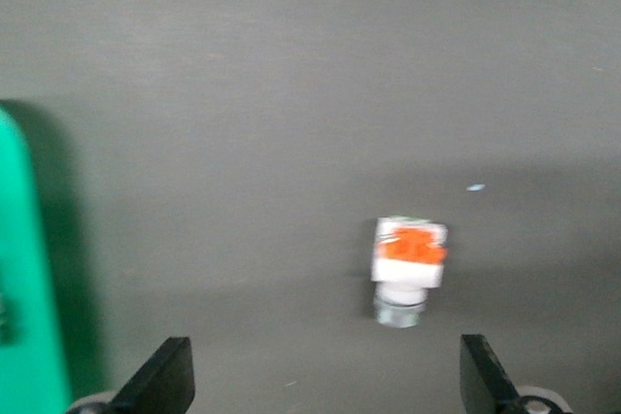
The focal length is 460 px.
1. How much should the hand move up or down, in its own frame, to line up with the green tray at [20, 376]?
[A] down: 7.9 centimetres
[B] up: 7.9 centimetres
[A] down: 7.9 centimetres
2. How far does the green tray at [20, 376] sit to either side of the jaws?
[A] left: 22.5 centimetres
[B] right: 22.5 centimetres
[A] left: 22.5 centimetres
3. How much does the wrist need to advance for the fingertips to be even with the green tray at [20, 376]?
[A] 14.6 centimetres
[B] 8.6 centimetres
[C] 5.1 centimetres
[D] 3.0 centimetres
[A] 14.6 centimetres
